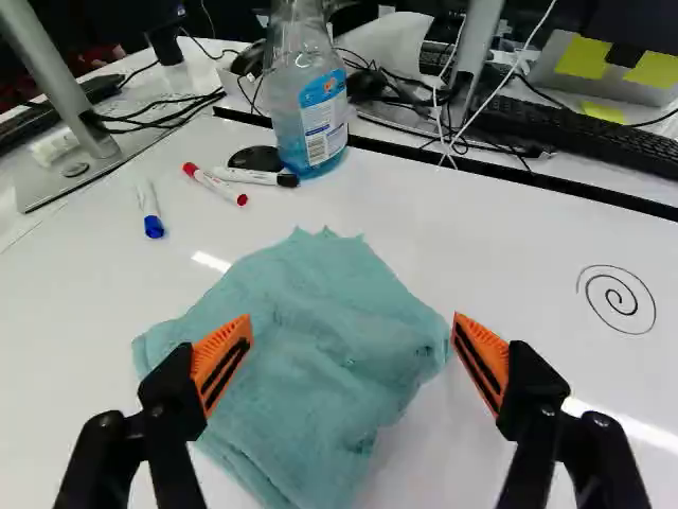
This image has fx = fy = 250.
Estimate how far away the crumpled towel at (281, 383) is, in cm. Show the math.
Real size: about 20.3 cm
Endpoints: (209, 455), (393, 274)
Size in the image = sqrt((393 - 209)^2 + (455 - 274)^2) = 258 px
Distance = focal length * real size / size in the image = 250 * 20.3 / 258 = 19.7 cm
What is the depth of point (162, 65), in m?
0.751
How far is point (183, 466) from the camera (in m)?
0.085
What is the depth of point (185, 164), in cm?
35.2
